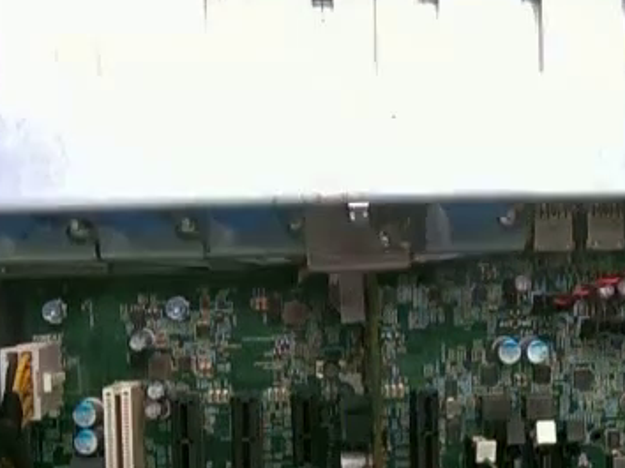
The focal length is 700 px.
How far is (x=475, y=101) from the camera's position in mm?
94

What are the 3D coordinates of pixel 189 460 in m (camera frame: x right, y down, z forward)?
(-0.042, 0.078, 0.236)

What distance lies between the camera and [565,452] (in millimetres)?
224

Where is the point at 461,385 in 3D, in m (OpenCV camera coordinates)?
(0.052, 0.053, 0.238)

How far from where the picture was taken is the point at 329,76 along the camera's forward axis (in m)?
0.09

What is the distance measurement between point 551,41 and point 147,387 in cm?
19.5

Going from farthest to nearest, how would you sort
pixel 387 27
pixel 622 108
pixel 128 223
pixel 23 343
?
pixel 387 27 > pixel 23 343 > pixel 128 223 > pixel 622 108

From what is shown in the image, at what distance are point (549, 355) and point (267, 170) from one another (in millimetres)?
177

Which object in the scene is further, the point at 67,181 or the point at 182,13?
the point at 182,13

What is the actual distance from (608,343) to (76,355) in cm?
18.6

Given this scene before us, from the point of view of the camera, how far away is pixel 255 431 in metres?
0.23

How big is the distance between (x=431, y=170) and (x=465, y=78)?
1.3cm

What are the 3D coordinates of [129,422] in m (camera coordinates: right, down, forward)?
(-0.059, 0.062, 0.226)

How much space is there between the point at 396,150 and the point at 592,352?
177 millimetres

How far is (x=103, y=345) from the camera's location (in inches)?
9.52

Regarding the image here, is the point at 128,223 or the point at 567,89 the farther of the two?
the point at 128,223

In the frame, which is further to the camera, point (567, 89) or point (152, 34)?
point (152, 34)

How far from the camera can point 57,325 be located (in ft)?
0.80

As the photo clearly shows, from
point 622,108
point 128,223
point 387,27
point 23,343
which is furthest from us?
point 387,27

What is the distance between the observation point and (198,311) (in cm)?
24.2

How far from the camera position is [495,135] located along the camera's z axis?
9.3 cm

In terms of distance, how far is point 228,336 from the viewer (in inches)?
9.49
